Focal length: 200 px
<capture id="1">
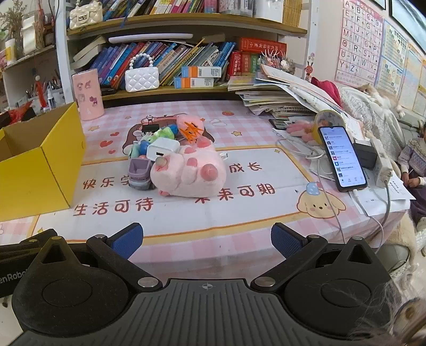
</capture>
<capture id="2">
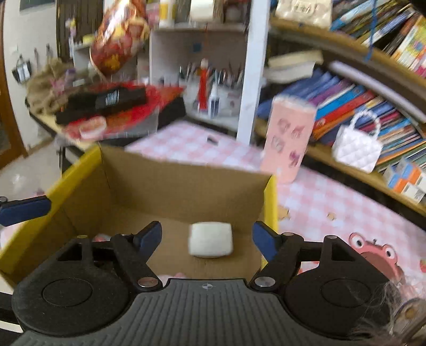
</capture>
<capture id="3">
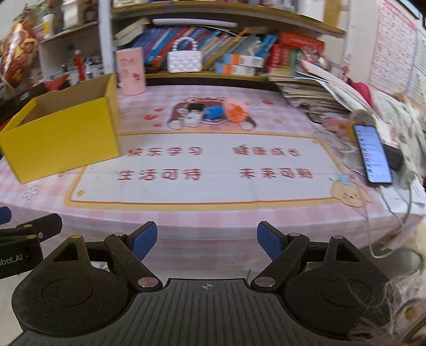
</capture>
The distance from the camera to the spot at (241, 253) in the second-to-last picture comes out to 25.8cm.
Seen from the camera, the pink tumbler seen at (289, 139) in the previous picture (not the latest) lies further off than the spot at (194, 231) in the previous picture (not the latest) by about 7.2cm.
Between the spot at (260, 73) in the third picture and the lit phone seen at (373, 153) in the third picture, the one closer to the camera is the lit phone seen at (373, 153) in the third picture.
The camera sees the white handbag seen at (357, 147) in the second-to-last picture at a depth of 35.4cm.
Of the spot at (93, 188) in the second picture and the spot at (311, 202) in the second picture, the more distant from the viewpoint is the spot at (311, 202) in the second picture.
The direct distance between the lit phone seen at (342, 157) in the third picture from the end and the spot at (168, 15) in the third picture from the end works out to 66.1cm.
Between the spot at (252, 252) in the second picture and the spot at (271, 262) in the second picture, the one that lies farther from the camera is the spot at (252, 252) in the second picture.
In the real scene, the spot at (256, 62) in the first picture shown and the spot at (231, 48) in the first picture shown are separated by 15.2cm, point to point.
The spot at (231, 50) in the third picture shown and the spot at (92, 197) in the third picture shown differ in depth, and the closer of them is the spot at (92, 197) in the third picture shown.
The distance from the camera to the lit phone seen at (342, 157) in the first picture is 34.1cm.
